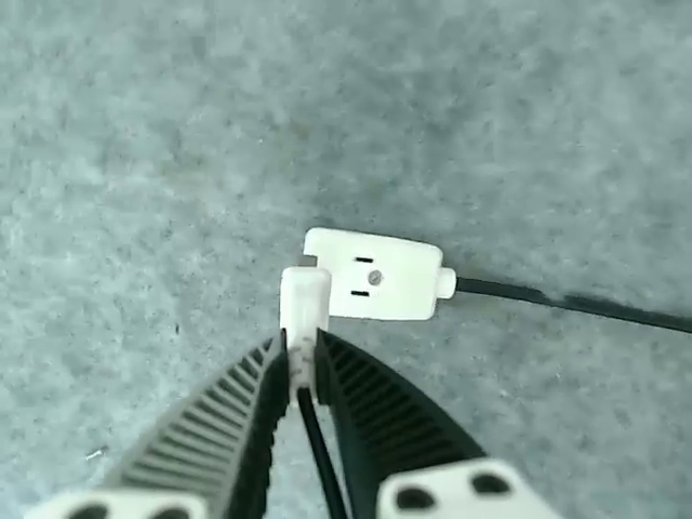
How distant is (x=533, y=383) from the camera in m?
0.19

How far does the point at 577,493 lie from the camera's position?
0.20 m

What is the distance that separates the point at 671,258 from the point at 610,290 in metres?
0.02

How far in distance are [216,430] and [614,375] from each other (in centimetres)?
16.3

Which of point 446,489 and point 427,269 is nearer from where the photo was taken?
point 446,489

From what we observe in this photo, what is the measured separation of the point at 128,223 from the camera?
189 millimetres

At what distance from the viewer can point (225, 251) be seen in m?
0.19

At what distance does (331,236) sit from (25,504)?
173 mm

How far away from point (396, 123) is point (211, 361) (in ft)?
0.38

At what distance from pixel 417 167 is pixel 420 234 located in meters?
0.03

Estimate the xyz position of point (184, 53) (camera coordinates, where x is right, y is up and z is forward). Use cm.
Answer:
(-5.7, 7.4, 17.5)

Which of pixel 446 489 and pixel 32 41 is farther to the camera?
pixel 32 41

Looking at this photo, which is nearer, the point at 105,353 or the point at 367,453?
the point at 367,453

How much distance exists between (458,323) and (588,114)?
3.47 inches

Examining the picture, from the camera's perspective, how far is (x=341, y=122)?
7.01 inches

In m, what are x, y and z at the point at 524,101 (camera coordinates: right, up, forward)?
(0.064, 0.056, 0.172)

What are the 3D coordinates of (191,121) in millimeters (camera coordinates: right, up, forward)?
(-56, 51, 180)

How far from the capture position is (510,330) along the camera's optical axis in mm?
190

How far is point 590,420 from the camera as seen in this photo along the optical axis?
0.638 ft

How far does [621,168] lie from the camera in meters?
0.17

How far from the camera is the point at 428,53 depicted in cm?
17.1
